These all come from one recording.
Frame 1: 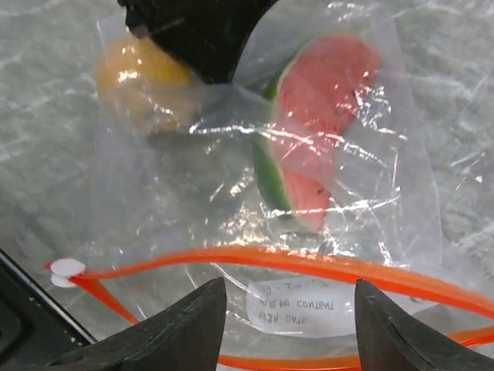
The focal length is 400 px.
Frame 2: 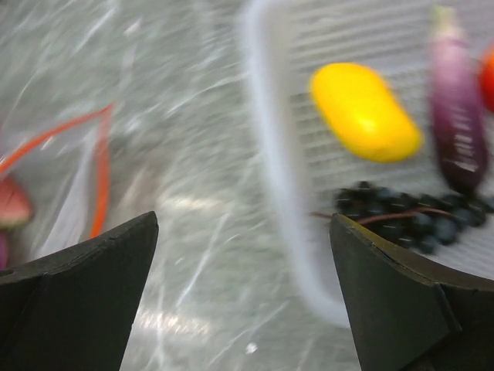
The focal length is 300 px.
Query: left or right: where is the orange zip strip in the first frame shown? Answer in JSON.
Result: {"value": "right"}
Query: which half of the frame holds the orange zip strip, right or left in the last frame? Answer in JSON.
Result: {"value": "left"}
